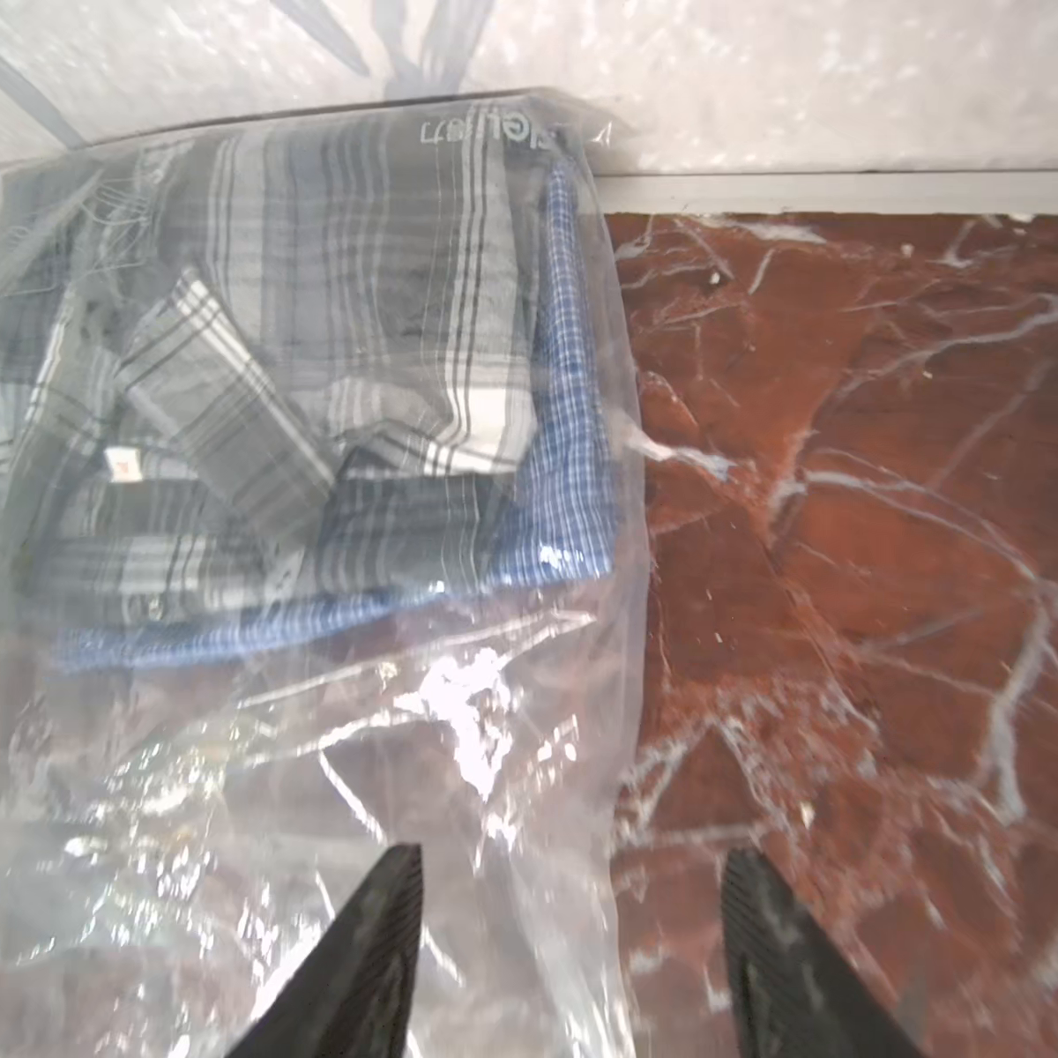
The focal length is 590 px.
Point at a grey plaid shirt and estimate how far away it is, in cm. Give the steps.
Location: (248, 387)
Opposite edges: (231, 131), (276, 603)
Size in pixels = √((276 − 231)² + (603 − 131)²) = 474 px
True size ≈ 21.9 cm
Depth = focal length × true size ÷ size in pixels = 590 × 21.9 ÷ 474 = 27.3 cm
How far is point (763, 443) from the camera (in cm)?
26.2
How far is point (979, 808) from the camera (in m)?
0.22
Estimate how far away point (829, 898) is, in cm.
22.7
